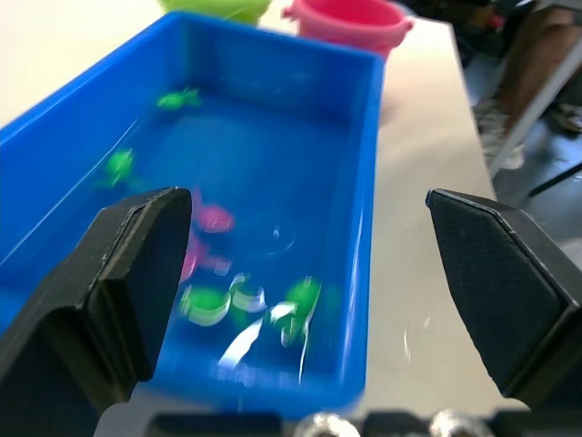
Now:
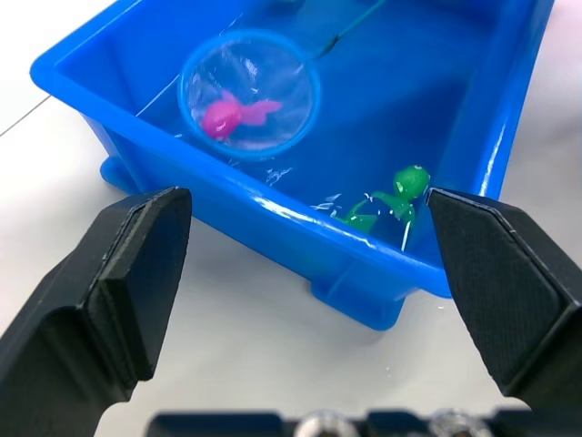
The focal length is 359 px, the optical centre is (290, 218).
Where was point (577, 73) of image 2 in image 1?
[400, 155]
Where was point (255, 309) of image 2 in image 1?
hidden
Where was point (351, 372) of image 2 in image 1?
out of view
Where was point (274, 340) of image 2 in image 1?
out of view
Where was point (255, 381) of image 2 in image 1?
out of view
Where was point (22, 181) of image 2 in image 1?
out of view
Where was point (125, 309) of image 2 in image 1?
on the gripper
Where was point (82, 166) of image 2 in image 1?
out of view
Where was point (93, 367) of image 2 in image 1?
on the gripper
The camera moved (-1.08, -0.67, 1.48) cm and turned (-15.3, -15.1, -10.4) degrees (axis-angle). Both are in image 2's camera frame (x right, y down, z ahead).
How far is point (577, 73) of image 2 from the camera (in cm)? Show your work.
Match in image 1: (400, 155)
Lens distortion: too large to triangulate
Depth by eye ≈ 26.8 cm
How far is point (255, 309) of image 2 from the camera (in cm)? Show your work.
Match in image 1: hidden, so can't triangulate
Depth by eye ≈ 18.1 cm
